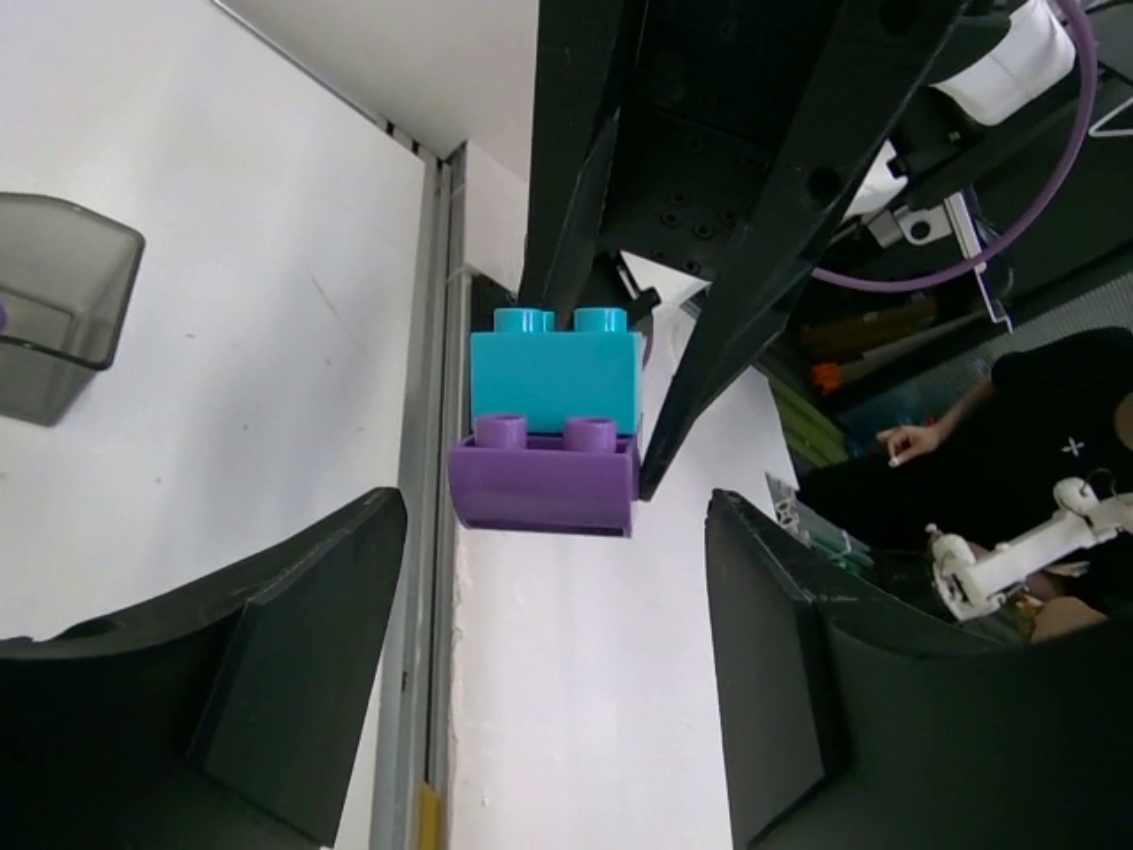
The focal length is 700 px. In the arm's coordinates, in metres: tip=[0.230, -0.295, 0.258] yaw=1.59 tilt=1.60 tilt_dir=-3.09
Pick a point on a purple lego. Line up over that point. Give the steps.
Purple lego: pixel (517, 479)
Going straight down, the gripper lands at: (538, 509)
Gap right in the picture: about -0.020 m
Gap up in the picture: about -0.013 m (as if seen from straight overhead; perspective puts the point's pixel above the landing spot)
Picture right, in the arm's axes = (cos(yaw), sin(yaw)) = (cos(1.59), sin(1.59)) = (-0.019, 1.000)
Picture up, in the arm's axes = (-sin(yaw), cos(yaw)) = (-1.000, -0.019)
Move = gap right * picture right + gap up * picture up = -0.020 * (-0.019, 1.000) + (-0.013) * (-1.000, -0.019) = (0.013, -0.020) m
Target = tip + move = (0.230, -0.295) + (0.013, -0.020) = (0.243, -0.315) m
Distance to move = sqrt(0.013^2 + (-0.020)^2) = 0.024 m
Already lined up (within 0.02 m)? 0.024 >= 0.02, so no
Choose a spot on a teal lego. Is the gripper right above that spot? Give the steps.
Teal lego: pixel (540, 372)
Going straight down, the gripper lands at: (538, 509)
Gap right in the picture: about -0.021 m
Gap up in the picture: about 0.009 m
Picture right, in the arm's axes = (cos(yaw), sin(yaw)) = (cos(1.59), sin(1.59)) = (-0.019, 1.000)
Picture up, in the arm's axes = (-sin(yaw), cos(yaw)) = (-1.000, -0.019)
Move = gap right * picture right + gap up * picture up = -0.021 * (-0.019, 1.000) + 0.009 * (-1.000, -0.019) = (-0.009, -0.021) m
Target = tip + move = (0.230, -0.295) + (-0.009, -0.021) = (0.221, -0.316) m
Distance to move = sqrt((-0.009)^2 + (-0.021)^2) = 0.023 m
Lined up (within 0.02 m)? 0.023 >= 0.02, so no
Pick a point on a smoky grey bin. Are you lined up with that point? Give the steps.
Smoky grey bin: pixel (68, 261)
Going straight down, the gripper lands at: (538, 509)
Gap right in the picture: about -0.120 m
Gap up in the picture: about 0.184 m
Picture right, in the arm's axes = (cos(yaw), sin(yaw)) = (cos(1.59), sin(1.59)) = (-0.019, 1.000)
Picture up, in the arm's axes = (-sin(yaw), cos(yaw)) = (-1.000, -0.019)
Move = gap right * picture right + gap up * picture up = -0.120 * (-0.019, 1.000) + 0.184 * (-1.000, -0.019) = (-0.182, -0.123) m
Target = tip + move = (0.230, -0.295) + (-0.182, -0.123) = (0.048, -0.418) m
Distance to move = sqrt((-0.182)^2 + (-0.123)^2) = 0.220 m
Lined up (within 0.02 m)? 0.220 >= 0.02, so no
